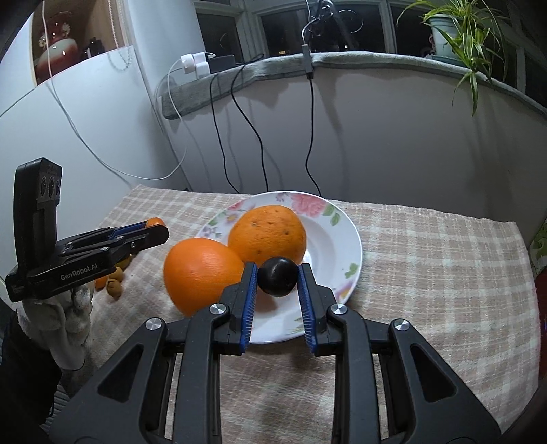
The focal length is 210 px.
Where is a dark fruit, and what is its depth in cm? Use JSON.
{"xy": [278, 273], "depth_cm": 11.2}
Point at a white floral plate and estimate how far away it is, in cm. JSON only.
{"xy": [333, 255], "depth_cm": 19.5}
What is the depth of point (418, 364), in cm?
4.7
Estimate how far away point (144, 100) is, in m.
0.445
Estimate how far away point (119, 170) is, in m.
0.420
